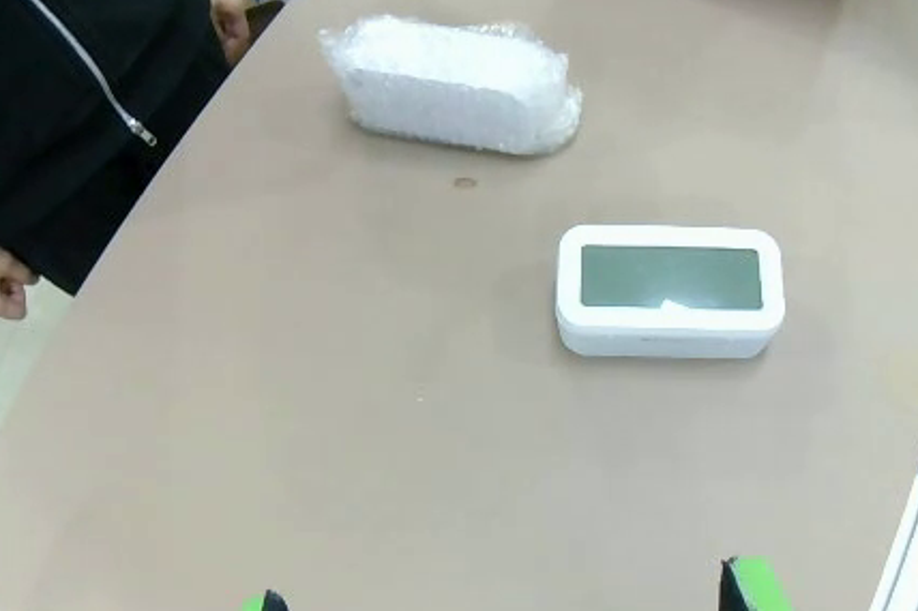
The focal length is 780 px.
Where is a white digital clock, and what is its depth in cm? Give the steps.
Location: (644, 290)
Endpoints: (556, 291), (781, 291)
Apparent size = 781 - 556 = 225 px
True size ≈ 13.6 cm
Depth = focal length × true size / apparent size = 780 × 13.6 / 225 = 47.1 cm
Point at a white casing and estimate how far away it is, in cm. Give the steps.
Location: (672, 333)
Endpoints: (556, 291), (781, 291)
Apparent size = 781 - 556 = 225 px
True size ≈ 13.6 cm
Depth = focal length × true size / apparent size = 780 × 13.6 / 225 = 47.1 cm
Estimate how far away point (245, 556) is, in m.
0.470
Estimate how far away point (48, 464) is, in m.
0.508
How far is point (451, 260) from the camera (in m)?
0.520
